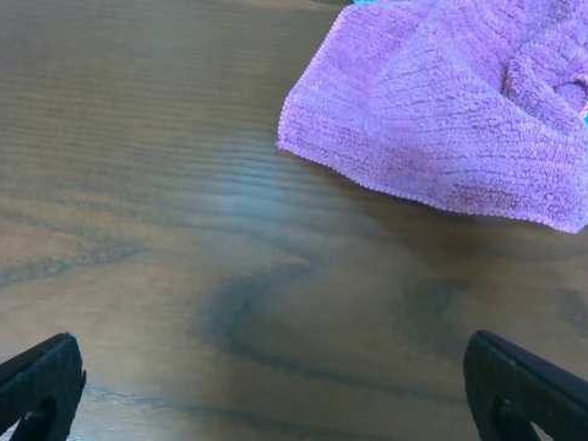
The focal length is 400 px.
Query: what is distance of the surface at (x=341, y=70) to the camera
Result: 22.4 cm.
Query: The surface at (x=382, y=170): more than 10 cm from the lens or not? (yes/no)
Result: Yes.
Query: What distance separates the surface at (x=364, y=189) from the surface at (x=317, y=169)?
Result: 2.7 cm.
Query: How far off is the surface at (x=37, y=316) from whoever took this picture?
Result: 16.3 cm.
Query: What's the depth to the surface at (x=74, y=328)?
Result: 16.3 cm.
